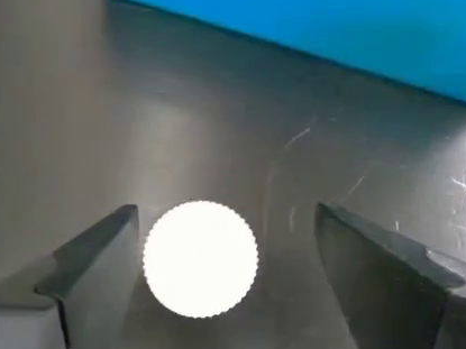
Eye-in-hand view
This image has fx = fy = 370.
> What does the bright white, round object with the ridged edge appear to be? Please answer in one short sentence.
It appears to be a white bottle cap or lid with a ridged edge.
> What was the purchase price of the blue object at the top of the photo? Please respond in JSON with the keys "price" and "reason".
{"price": null, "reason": "The price cannot be determined from the photo."}
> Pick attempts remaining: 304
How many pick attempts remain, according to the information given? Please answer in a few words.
304 pick attempts.
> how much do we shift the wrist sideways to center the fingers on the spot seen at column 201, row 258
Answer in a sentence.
The left/right gap between the gripper fingers and the spot seen at column 201, row 258 measures 0.010 m to the left.
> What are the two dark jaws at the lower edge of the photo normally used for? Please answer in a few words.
Gripping and holding objects.
